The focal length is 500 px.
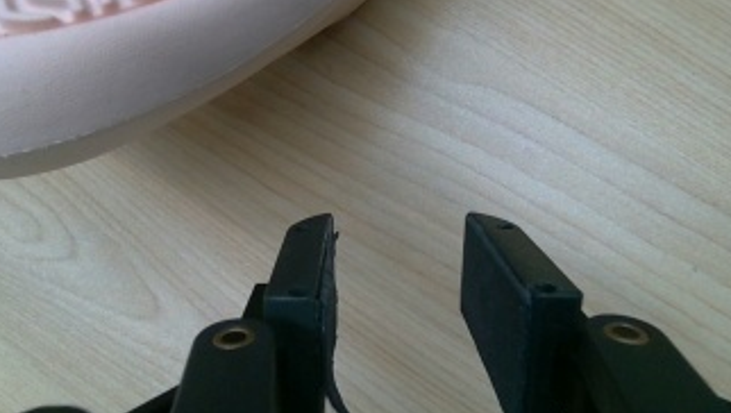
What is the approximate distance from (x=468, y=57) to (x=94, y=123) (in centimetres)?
13.5

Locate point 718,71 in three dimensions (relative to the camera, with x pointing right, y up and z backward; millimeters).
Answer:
(126, 48, -178)

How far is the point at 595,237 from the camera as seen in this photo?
0.166 meters

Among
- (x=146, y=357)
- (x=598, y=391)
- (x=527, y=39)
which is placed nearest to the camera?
(x=598, y=391)

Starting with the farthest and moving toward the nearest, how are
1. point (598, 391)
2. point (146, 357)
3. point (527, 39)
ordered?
point (527, 39)
point (146, 357)
point (598, 391)

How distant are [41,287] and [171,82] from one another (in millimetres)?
122

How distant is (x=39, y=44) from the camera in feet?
0.238

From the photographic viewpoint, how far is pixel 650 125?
0.174m

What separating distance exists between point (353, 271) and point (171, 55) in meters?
0.100

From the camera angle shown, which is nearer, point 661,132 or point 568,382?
point 568,382

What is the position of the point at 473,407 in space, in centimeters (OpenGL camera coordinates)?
(3.4, -6.4, -15.6)

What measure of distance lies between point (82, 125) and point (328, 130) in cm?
10.2

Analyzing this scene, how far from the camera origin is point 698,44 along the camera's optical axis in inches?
7.08

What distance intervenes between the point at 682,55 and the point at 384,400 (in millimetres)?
160

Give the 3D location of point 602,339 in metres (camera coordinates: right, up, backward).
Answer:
(0.032, -0.018, -0.067)

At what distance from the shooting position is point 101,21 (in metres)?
0.076

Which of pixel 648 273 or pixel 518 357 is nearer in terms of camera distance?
pixel 518 357

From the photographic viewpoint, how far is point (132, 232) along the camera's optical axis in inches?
6.62

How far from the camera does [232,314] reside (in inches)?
6.40

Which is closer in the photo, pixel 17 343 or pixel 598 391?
pixel 598 391

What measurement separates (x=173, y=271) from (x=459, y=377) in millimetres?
101

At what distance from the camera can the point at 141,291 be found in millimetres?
164

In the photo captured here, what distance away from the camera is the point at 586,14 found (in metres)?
0.182
